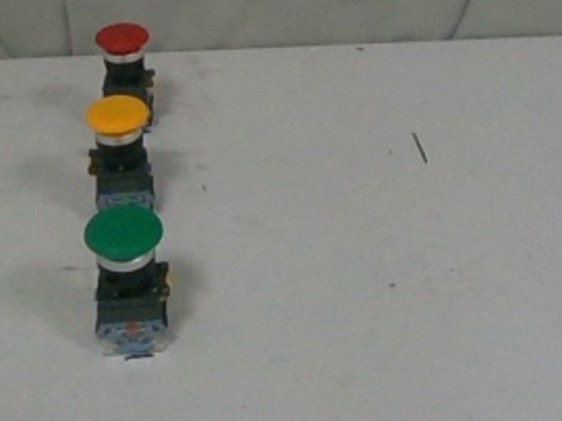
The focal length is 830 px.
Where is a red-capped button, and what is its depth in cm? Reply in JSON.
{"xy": [121, 40], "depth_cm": 58.4}
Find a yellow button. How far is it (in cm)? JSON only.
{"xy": [115, 115], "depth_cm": 49.2}
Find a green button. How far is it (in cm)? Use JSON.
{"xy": [125, 233], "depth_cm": 40.1}
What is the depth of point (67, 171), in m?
0.576
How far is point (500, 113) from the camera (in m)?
0.625
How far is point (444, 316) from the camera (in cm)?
45.1
